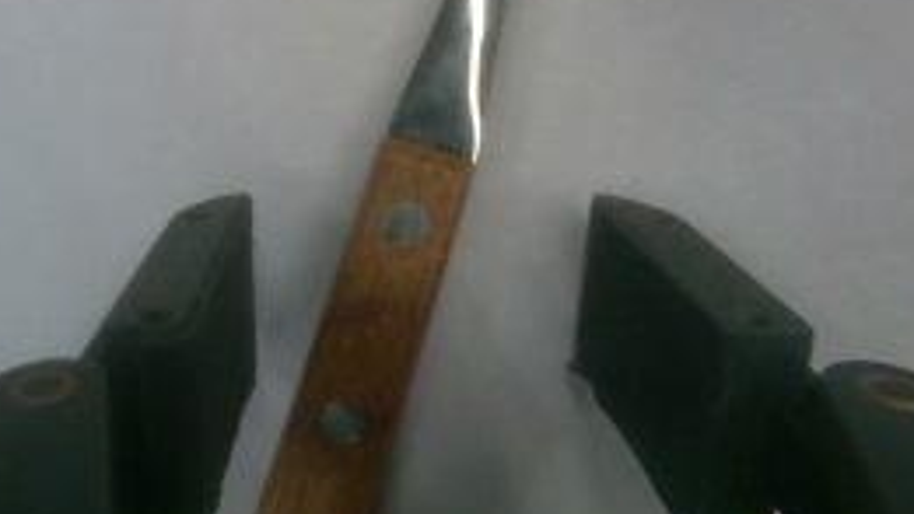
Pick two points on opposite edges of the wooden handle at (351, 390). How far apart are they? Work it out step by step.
True size ≈ 1.4 cm
Edges: (305, 375), (402, 407)
Size in pixels = √((402 − 305)² + (407 − 375)²) = 102 px
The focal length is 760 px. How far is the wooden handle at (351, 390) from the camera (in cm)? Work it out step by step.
Depth = focal length × true size ÷ size in pixels = 760 × 1.4 ÷ 102 = 10.4 cm
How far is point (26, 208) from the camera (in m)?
0.120
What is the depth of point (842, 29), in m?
0.110
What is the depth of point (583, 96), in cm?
11.3
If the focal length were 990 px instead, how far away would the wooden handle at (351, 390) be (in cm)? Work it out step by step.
Depth = focal length × true size ÷ size in pixels = 990 × 1.4 ÷ 102 = 13.6 cm
